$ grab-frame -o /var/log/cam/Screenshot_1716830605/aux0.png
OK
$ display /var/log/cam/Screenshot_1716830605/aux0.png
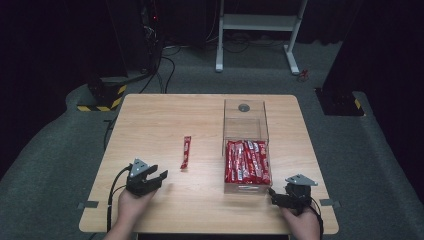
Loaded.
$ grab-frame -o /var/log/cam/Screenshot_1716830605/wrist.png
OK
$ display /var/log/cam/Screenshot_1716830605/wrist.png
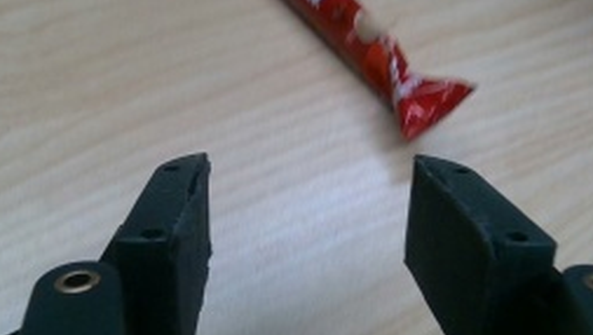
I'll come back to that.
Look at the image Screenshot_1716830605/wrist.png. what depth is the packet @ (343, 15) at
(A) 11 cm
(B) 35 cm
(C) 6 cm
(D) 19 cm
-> D
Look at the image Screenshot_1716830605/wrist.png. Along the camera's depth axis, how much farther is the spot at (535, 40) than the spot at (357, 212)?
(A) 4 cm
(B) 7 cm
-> B
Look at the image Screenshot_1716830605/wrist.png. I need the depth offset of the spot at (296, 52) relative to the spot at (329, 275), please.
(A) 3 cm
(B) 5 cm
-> B
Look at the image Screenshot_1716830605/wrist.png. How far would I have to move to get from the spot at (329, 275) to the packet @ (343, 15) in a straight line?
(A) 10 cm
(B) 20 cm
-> A
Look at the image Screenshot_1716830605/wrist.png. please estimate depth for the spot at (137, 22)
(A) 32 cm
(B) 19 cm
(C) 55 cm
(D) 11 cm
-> B
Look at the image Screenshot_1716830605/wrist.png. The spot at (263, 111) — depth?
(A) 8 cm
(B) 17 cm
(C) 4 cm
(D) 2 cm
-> B
